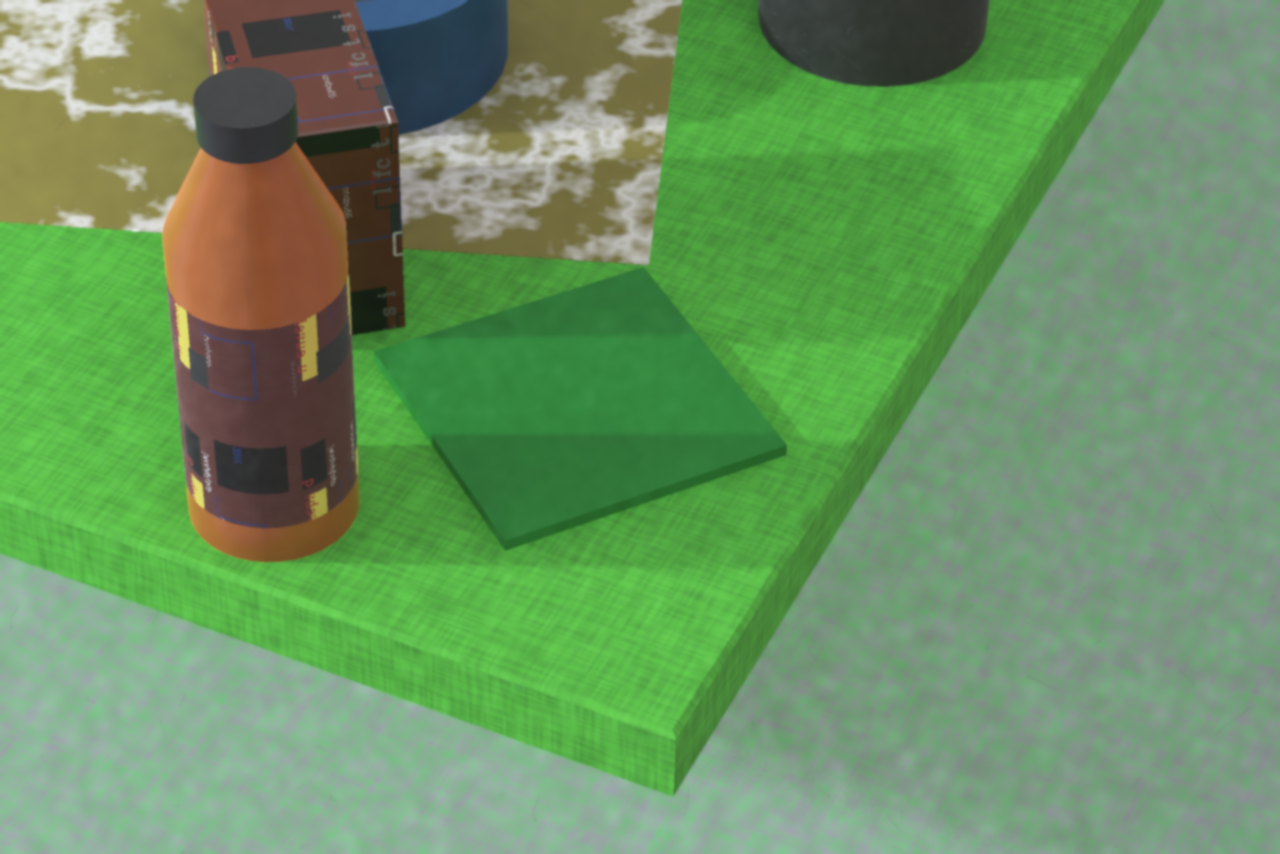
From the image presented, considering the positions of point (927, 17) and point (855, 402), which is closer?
point (855, 402)

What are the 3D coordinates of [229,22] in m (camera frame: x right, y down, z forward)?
(-0.138, -0.136, 1.147)

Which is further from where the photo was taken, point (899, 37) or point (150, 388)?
point (899, 37)

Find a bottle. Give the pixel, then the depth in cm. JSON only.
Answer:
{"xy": [261, 329], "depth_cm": 101.8}

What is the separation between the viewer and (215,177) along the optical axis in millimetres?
999

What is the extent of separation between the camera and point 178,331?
1.035 metres

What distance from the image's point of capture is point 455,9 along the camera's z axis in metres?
1.227

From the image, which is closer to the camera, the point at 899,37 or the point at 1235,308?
the point at 899,37

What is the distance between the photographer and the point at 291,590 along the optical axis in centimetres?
107.3

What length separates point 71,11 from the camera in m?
1.304

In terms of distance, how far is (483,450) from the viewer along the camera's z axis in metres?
1.117

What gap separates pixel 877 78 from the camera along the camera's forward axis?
1.275 metres

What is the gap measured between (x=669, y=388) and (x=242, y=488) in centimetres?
15.9

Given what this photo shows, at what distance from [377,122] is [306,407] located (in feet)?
0.374

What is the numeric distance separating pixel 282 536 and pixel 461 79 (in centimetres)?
24.3

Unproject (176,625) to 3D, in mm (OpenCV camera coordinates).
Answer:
(-260, 111, 1910)

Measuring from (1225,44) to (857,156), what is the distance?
115.7cm

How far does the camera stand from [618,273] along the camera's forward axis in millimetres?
1193
